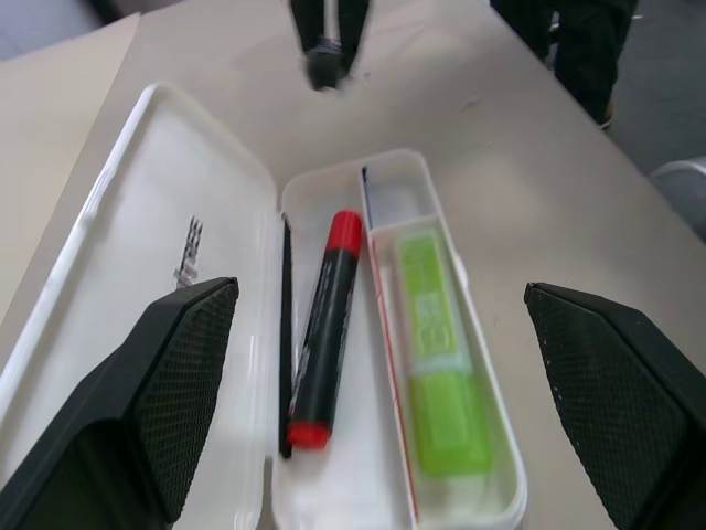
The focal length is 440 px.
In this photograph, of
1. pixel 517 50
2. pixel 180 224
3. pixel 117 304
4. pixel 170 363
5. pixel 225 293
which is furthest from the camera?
pixel 517 50

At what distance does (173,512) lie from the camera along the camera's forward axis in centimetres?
6.8

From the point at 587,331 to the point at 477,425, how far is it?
99 millimetres

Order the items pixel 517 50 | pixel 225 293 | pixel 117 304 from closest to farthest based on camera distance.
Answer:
1. pixel 225 293
2. pixel 117 304
3. pixel 517 50

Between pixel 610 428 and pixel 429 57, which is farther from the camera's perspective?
pixel 429 57

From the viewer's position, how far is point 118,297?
15.0cm

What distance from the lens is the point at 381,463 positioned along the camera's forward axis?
6.69 inches

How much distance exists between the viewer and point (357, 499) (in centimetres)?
16.3

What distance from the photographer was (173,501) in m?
0.068

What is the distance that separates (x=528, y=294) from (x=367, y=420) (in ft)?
0.341

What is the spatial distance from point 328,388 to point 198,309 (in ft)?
0.378

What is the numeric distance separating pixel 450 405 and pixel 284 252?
124 millimetres

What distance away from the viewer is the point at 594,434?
0.248 ft

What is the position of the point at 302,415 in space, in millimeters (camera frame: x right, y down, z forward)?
(-20, 60, 176)

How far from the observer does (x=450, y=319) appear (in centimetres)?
19.4

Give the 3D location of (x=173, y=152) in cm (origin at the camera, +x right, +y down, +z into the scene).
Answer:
(-8.1, -5.2, 19.7)

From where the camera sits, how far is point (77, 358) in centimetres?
13.1

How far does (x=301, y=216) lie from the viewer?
26.5 centimetres

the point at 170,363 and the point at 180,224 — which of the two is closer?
the point at 170,363

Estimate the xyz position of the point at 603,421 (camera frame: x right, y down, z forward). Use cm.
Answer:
(4.3, 2.6, 7.3)

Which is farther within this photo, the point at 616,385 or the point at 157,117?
the point at 157,117

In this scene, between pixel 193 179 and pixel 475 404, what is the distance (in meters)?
0.159

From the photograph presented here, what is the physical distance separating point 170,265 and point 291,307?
6.9 centimetres
